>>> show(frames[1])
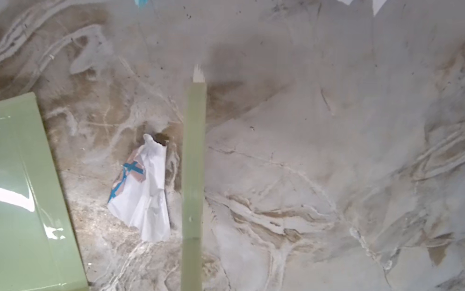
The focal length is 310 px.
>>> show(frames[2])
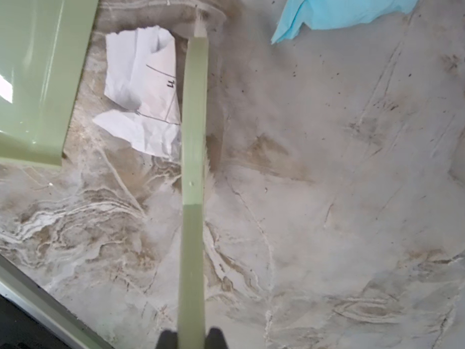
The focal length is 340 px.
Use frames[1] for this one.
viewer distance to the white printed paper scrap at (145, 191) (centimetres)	20.8
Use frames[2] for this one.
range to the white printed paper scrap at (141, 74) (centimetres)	18.6
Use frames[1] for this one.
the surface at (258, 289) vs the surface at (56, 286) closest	surface at (56, 286)
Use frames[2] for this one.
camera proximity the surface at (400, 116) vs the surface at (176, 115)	surface at (176, 115)
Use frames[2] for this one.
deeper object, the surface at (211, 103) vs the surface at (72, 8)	surface at (211, 103)
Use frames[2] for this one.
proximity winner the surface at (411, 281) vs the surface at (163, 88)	surface at (163, 88)
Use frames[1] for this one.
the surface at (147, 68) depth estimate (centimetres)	19.7
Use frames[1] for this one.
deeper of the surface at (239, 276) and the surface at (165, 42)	surface at (239, 276)
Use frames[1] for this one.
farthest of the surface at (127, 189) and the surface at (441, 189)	surface at (441, 189)
